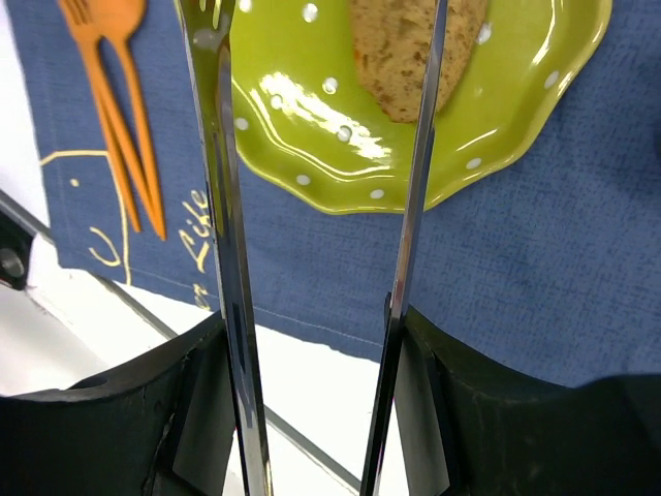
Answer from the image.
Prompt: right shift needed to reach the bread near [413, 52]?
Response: Yes

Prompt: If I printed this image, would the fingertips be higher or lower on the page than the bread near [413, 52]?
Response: Lower

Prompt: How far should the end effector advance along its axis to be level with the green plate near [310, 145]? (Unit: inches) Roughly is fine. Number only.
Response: 4

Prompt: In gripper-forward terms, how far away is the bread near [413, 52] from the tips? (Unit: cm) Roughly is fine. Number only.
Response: 10

